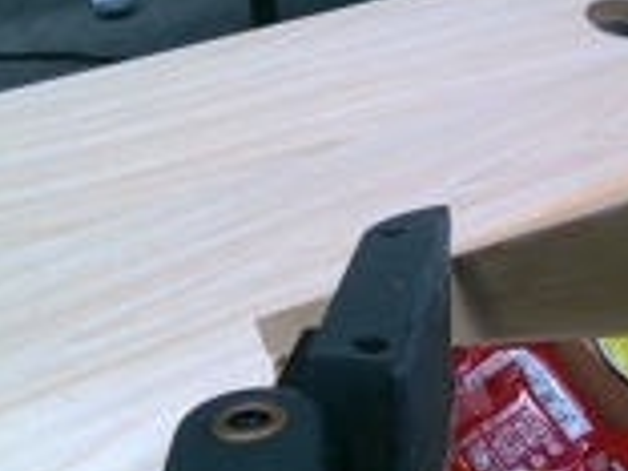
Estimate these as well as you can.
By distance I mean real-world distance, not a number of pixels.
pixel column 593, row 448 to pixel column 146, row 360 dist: 7 inches
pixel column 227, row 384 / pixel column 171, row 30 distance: 57 inches
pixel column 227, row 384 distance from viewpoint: 13 inches
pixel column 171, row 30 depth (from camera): 67 inches
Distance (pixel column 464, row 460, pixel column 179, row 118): 11 inches
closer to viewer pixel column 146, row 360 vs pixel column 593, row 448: Pixel column 593, row 448
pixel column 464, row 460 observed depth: 9 inches
